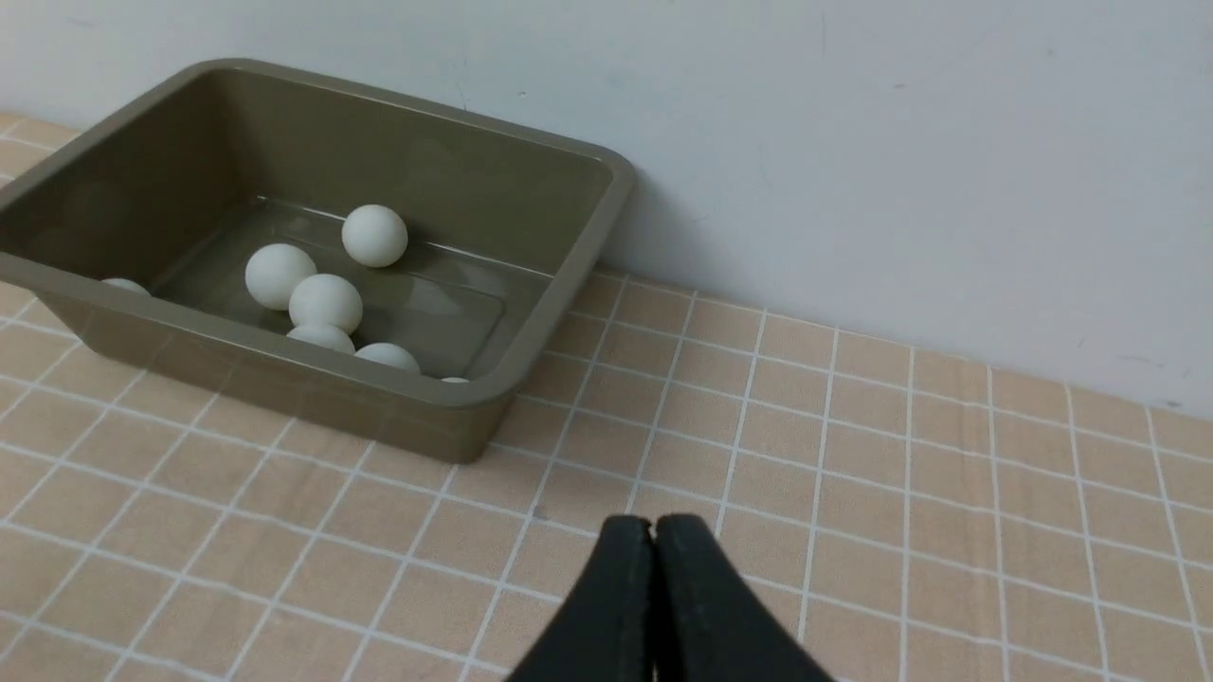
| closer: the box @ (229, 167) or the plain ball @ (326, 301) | The plain ball. |
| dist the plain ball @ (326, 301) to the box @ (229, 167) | 167 millimeters. |
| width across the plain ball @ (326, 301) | 28 millimeters. |
